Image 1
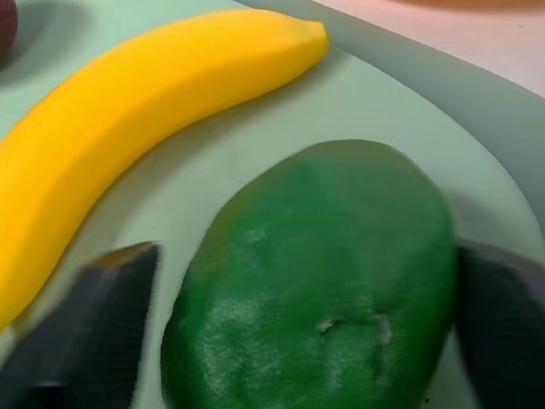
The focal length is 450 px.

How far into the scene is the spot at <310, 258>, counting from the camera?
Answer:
Its depth is about 78 millimeters.
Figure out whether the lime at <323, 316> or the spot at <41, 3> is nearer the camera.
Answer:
Closer: the lime at <323, 316>
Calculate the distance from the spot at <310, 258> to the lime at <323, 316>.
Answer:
Somewhere around 10 millimeters.
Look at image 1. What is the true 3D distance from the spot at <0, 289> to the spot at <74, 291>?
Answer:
Roughly 68 millimeters.
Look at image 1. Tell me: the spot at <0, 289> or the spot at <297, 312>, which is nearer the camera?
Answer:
The spot at <297, 312>, it seems.
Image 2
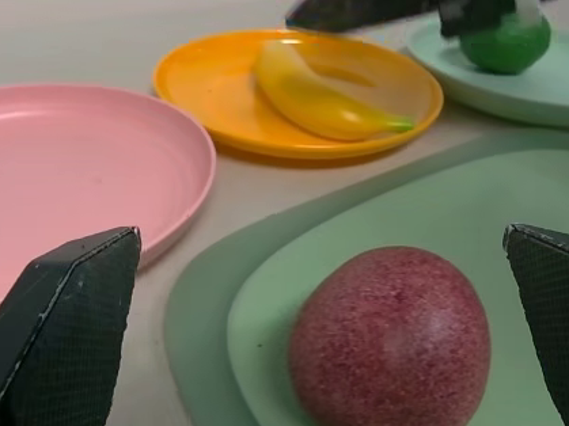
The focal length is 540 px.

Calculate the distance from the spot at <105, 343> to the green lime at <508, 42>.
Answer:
Approximately 397 millimeters.
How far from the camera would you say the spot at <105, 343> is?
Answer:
Roughly 84 millimeters from the viewpoint.
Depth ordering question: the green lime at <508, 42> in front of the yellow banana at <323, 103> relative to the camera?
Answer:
No
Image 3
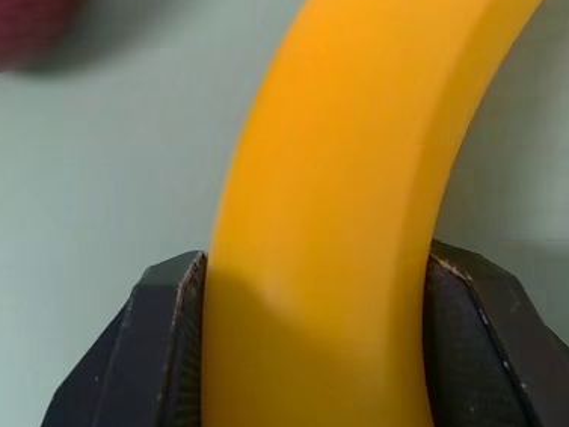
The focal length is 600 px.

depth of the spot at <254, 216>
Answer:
I'd estimate 83 millimeters.
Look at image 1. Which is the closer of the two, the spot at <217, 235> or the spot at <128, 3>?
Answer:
Should be the spot at <217, 235>.
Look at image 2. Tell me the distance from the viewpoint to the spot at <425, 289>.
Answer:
Around 155 millimeters.
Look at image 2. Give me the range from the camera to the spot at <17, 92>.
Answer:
It's about 327 millimeters away.
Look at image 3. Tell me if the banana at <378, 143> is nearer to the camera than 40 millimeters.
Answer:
No
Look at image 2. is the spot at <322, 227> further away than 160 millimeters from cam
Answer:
Yes
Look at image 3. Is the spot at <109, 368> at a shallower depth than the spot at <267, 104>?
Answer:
Yes
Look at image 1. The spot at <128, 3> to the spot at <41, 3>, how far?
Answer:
Just about 53 millimeters.
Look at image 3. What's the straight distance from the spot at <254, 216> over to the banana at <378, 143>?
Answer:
Somewhere around 20 millimeters.
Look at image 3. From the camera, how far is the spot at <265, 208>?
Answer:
That's 82 millimeters.
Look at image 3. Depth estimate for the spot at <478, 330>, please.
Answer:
68 millimeters or so.
